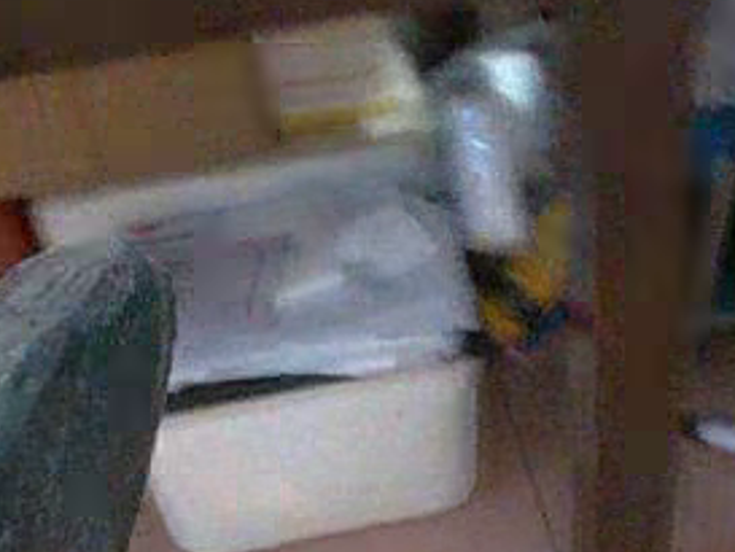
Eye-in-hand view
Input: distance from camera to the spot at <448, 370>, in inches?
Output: 36.7 in
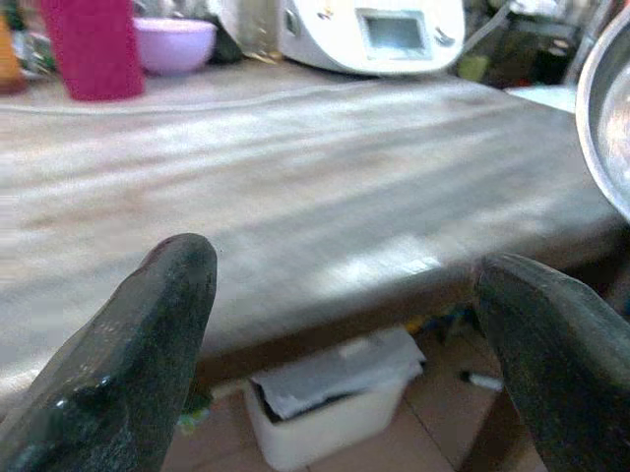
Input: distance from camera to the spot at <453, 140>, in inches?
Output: 15.3 in
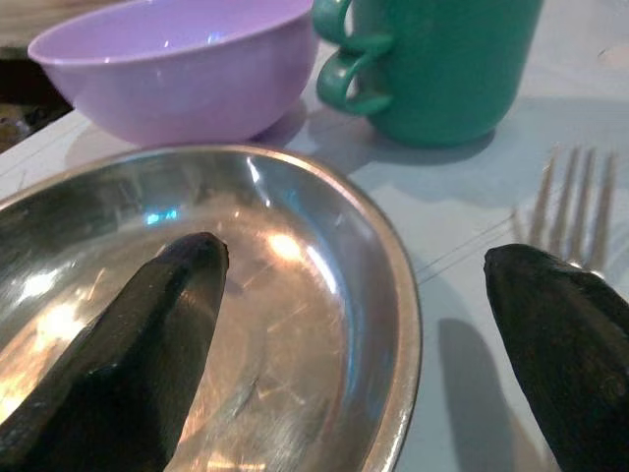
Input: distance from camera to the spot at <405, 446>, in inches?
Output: 3.9 in
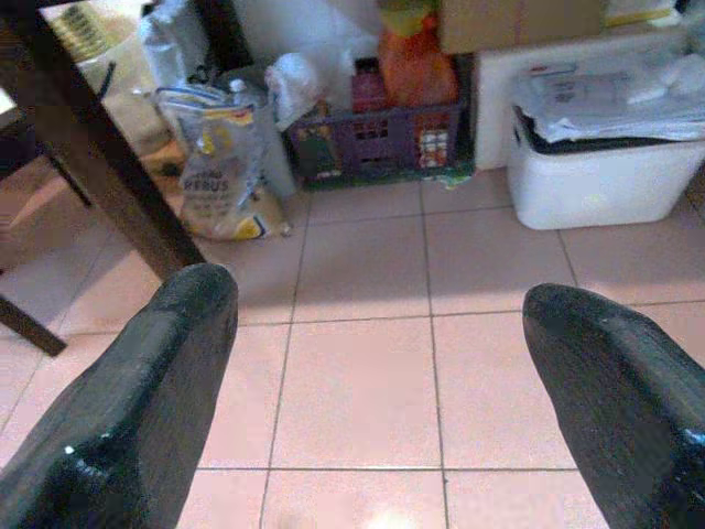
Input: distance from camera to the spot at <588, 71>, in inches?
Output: 33.1 in
